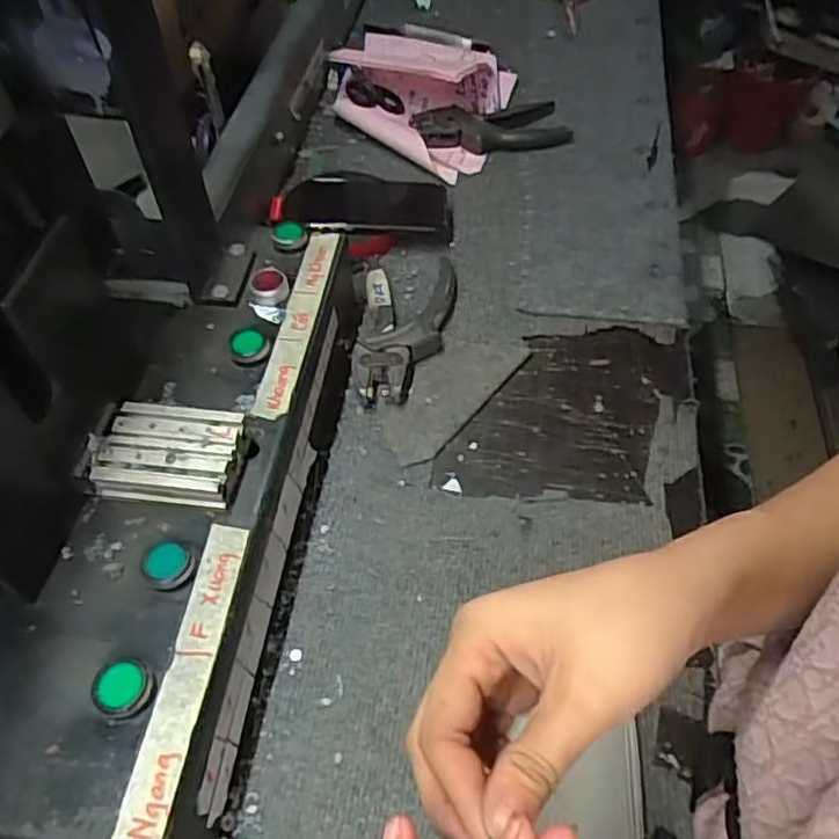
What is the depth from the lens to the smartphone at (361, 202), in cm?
67.8
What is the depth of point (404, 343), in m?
0.588
